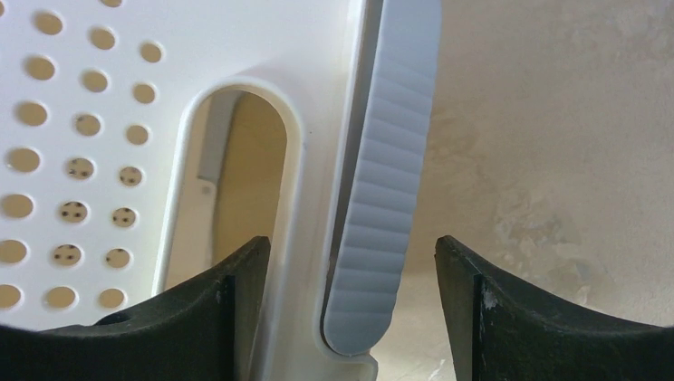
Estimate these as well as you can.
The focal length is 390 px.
[request] How far does the point at (542, 4) lie from the point of view of this shot? I need it in meters. Round it.
[reply] Close to 0.25 m.
[request] distance the point at (609, 30) and the point at (542, 4)
I need it in meters. Round it.
[reply] Estimated: 0.05 m.
[request] From the camera, how far is the point at (544, 361)? I need it in meters. Round it.
[reply] 0.06 m, roughly.
[request] Which of the point at (447, 202) or the point at (534, 333) is the shorter distance from the camera?
[reply] I'd say the point at (534, 333).
[request] Range to the point at (668, 59)? I need it in meters. Round it.
[reply] The point at (668, 59) sits about 0.21 m away.
[request] Find out if the point at (505, 157) is farther than 0.6 m from the camera
(Y/N)
[reply] N.
[request] How far is the point at (447, 202) to the point at (505, 157)? I need it in meters. Round it.
[reply] It comes to 0.05 m.
